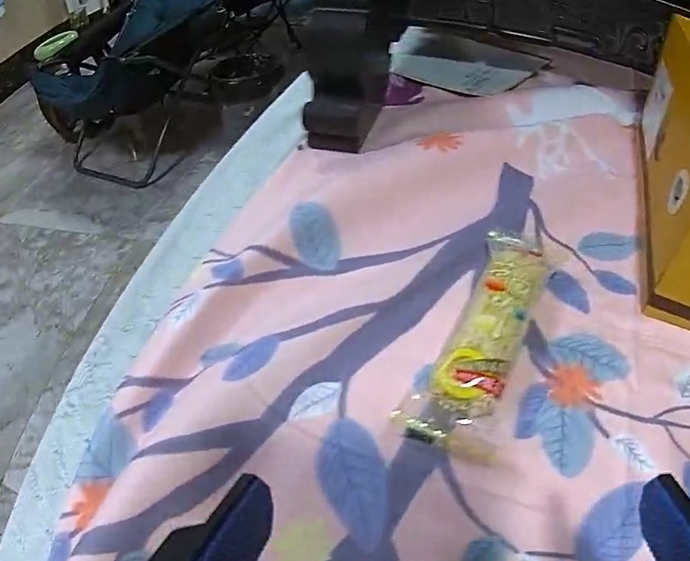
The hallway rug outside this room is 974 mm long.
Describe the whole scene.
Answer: A long item in a clear wrapper lies on a pink cloth printed with branches, leaves and flowers. Part of a yellow-brown box stands at the right, and two dark gripper tips show at the bottom. Behind the cloth are a dark carved piece of furniture, a folding chair and a grey tiled floor.
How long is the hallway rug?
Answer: The hallway rug is 974 mm long.
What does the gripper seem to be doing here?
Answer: Reaching for a wrapped item
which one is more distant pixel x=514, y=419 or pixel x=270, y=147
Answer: pixel x=270, y=147
